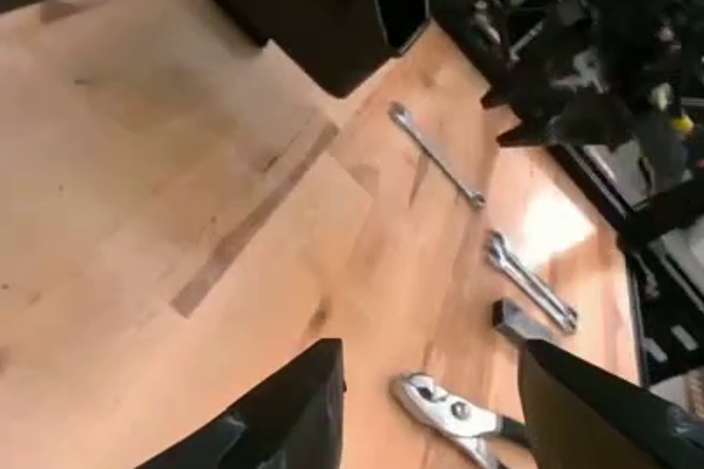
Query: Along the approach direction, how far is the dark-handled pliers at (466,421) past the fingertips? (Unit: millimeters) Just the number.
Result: 162
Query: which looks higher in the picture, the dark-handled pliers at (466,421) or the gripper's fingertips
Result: the gripper's fingertips
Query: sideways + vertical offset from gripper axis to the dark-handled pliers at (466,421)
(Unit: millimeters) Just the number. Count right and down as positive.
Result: 36, 126
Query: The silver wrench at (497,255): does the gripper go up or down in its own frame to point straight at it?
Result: down
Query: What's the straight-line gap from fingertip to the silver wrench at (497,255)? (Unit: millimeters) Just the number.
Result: 329
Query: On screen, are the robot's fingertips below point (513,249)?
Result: yes
